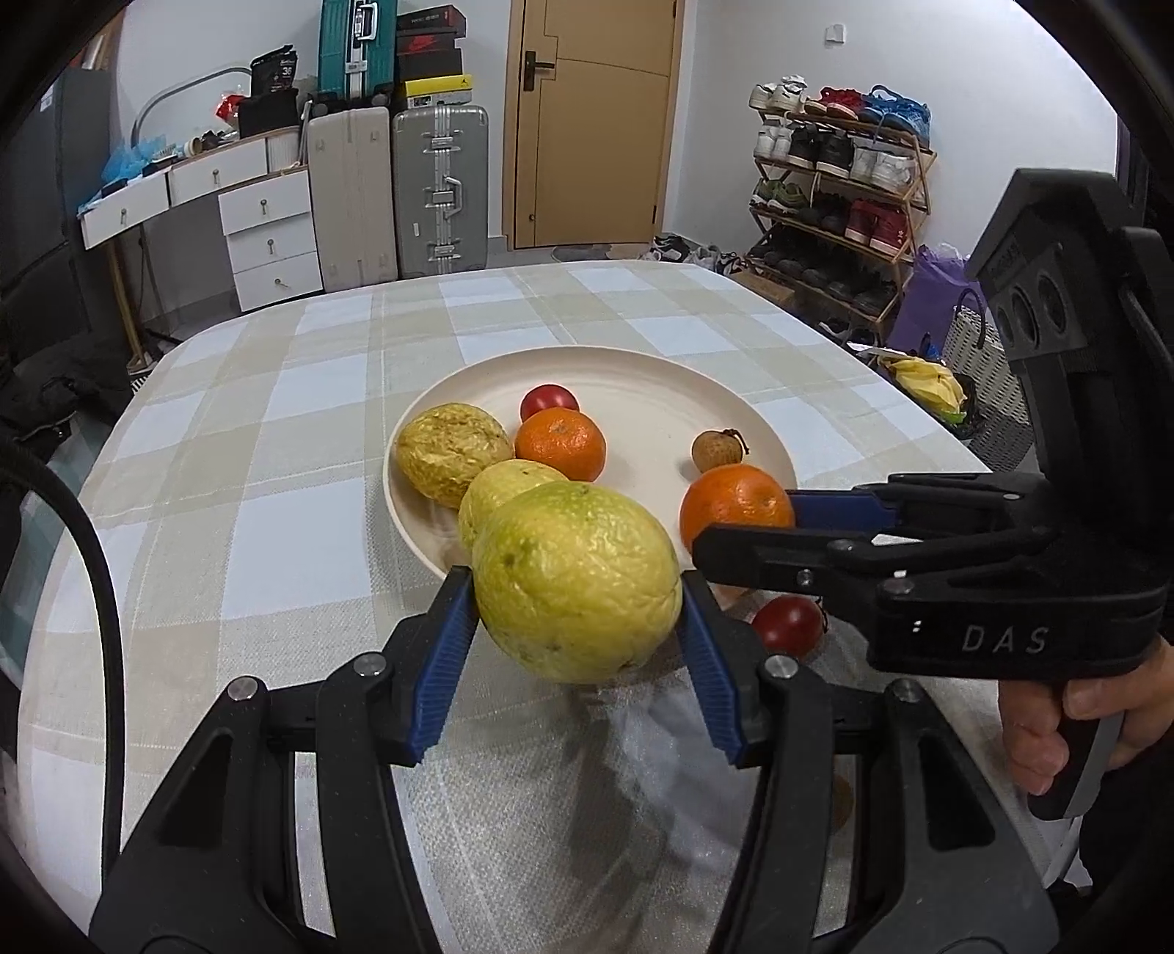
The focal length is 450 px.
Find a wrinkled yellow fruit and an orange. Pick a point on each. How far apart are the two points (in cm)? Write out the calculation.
Wrinkled yellow fruit: pixel (507, 478), depth ≈ 15.4 cm
Orange: pixel (560, 439), depth ≈ 19.8 cm
Difference in the image plane ≈ 2.3 cm
Depth difference = 19.8 - 15.4 = 4.4 cm
Straight-line distance = √(difference in the image plane² + depth difference²) = √(2.3² + 4.4²) = 5.0 cm
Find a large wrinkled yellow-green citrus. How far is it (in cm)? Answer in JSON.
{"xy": [577, 574], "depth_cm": 9.5}
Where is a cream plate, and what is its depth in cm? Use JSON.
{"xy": [650, 405], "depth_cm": 27.7}
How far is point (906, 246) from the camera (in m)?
1.114
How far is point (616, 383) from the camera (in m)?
0.286
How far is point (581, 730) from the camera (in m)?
0.137
